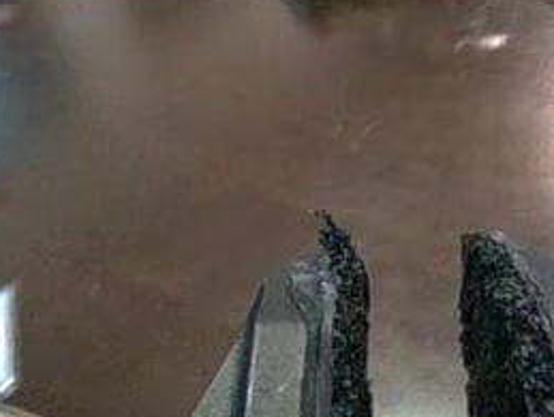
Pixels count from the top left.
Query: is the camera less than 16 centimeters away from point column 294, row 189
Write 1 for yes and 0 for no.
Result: 0
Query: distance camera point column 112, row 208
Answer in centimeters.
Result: About 38.2 centimeters
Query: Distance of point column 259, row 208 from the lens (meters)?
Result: About 0.362 meters
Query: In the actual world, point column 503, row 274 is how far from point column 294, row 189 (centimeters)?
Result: About 27.3 centimeters
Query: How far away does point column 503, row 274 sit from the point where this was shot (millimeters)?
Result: About 97 millimeters
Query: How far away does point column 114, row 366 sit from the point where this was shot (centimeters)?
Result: About 30.1 centimeters
